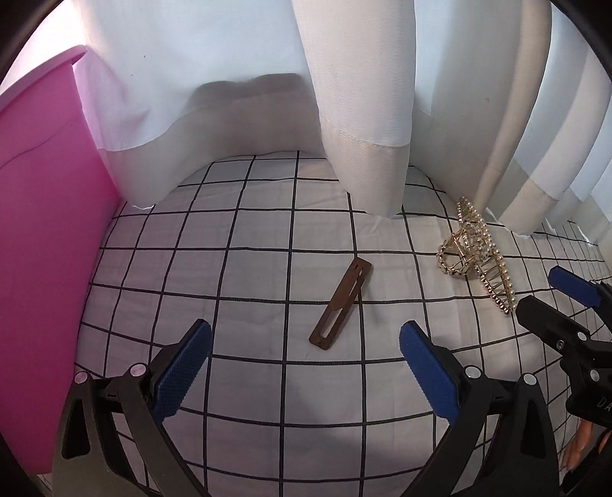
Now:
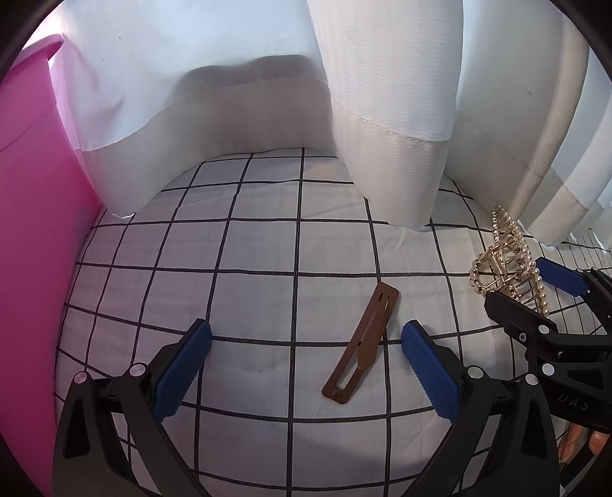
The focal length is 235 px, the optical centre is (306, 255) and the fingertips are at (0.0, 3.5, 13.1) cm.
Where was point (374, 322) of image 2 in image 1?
[350, 287]
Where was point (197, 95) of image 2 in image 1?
[210, 106]
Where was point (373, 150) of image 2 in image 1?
[349, 154]
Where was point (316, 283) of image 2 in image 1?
[305, 257]
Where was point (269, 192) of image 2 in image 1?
[270, 188]
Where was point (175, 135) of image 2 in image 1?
[190, 139]
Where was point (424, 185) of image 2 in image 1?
[390, 182]
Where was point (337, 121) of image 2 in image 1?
[324, 131]
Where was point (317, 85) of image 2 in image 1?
[308, 99]
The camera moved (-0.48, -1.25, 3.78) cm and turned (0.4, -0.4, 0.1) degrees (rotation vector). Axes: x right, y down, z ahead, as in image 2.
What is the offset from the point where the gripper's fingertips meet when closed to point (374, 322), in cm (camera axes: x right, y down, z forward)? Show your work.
In image 1: (350, 287)
Lens distortion: too large to triangulate
Estimated depth: about 11.3 cm
Right of the camera: about 3.5 cm
Down from the camera: about 3.4 cm
From the fingertips = (right, down, depth) - fingertips = (3.5, 3.4, 11.3) - (0.0, 3.5, 13.1) = (3.5, -0.1, -1.8) cm
Between the fingers? maybe
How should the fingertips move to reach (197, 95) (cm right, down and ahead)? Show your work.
In image 1: (210, 106)
Lens distortion: too large to triangulate
Estimated depth: about 14.3 cm
Right of the camera: about -8.8 cm
Down from the camera: about -13.0 cm
From the fingertips = (right, down, depth) - fingertips = (-8.8, -13.0, 14.3) - (0.0, 3.5, 13.1) = (-8.8, -16.5, 1.2) cm
Between the fingers? no
